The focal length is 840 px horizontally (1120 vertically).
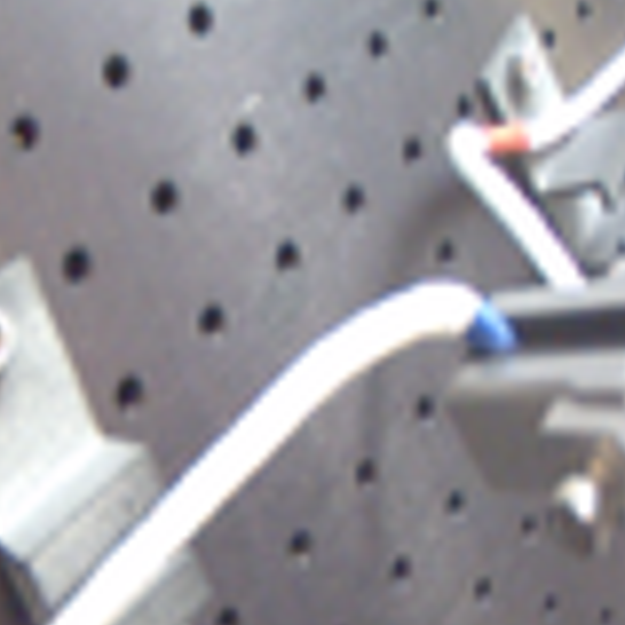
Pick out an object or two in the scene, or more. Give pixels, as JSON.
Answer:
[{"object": "cable", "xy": [272, 431]}]

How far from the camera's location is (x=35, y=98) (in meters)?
0.170

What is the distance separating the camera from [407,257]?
22.9cm

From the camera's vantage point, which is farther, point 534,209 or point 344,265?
point 534,209

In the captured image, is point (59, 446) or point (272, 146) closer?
point (59, 446)

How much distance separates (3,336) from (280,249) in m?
0.078

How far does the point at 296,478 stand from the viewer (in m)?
0.205

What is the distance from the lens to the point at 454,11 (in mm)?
243

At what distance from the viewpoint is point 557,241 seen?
0.263 m

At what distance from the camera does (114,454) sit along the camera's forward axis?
0.519 ft

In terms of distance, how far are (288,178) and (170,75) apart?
0.036 meters

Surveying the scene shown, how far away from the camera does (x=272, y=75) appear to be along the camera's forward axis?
205mm

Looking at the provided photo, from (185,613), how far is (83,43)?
0.311 feet

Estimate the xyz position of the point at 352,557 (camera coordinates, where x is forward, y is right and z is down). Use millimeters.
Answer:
(214, 10, 48)

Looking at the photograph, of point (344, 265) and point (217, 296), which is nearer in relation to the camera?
point (217, 296)

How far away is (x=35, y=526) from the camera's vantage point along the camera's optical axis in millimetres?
150

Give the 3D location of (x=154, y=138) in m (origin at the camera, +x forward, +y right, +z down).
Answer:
(0.186, -0.036, -0.030)

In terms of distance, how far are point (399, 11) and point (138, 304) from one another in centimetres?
10.1
